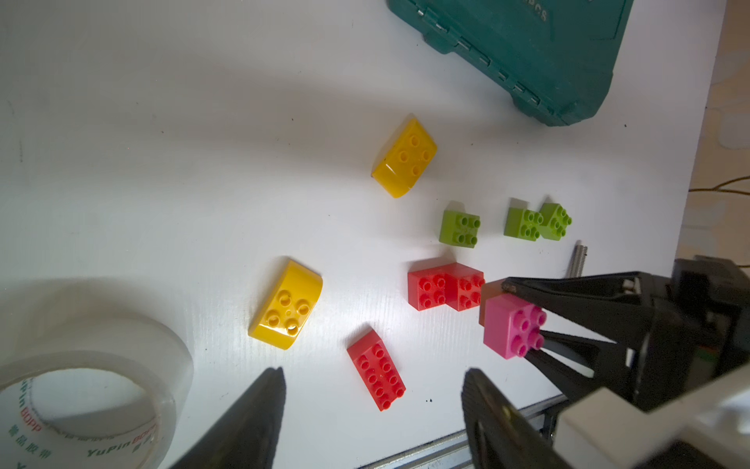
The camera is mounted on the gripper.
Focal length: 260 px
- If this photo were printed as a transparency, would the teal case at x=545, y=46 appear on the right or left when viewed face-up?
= right
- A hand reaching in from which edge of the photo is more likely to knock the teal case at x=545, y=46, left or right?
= right
